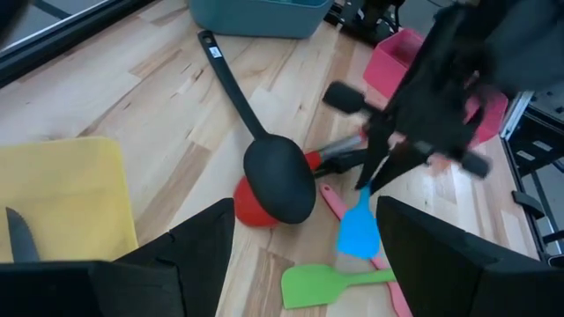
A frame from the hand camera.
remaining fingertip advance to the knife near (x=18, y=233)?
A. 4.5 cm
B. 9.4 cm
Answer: B
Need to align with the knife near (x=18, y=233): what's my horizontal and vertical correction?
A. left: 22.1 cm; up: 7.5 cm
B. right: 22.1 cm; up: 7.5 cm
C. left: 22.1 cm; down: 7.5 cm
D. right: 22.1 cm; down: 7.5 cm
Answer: C
